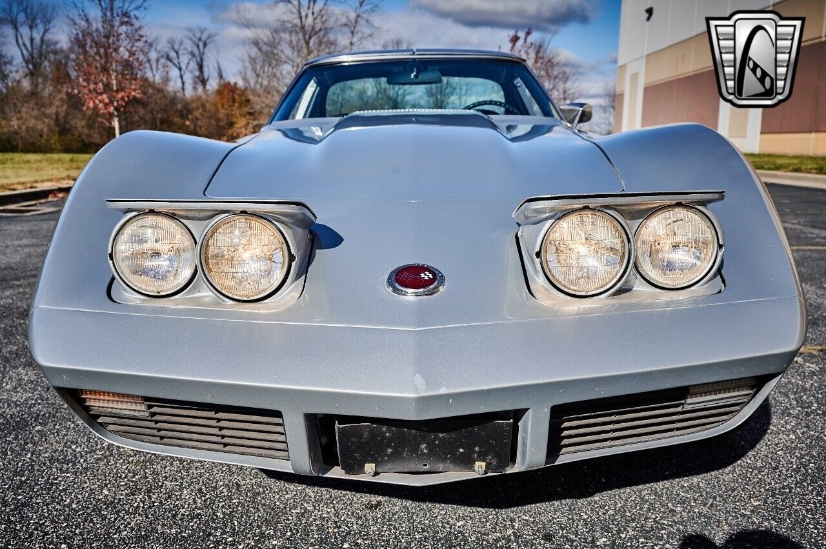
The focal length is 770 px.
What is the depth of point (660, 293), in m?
1.698
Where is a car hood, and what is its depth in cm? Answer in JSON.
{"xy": [415, 210], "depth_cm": 182.4}
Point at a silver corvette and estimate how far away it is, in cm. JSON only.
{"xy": [417, 280], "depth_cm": 166.9}
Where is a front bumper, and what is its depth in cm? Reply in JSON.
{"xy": [412, 371], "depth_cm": 152.8}
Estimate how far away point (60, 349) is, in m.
1.647
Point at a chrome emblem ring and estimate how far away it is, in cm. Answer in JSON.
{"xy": [415, 280], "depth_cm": 167.1}
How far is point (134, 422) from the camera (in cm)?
175.1
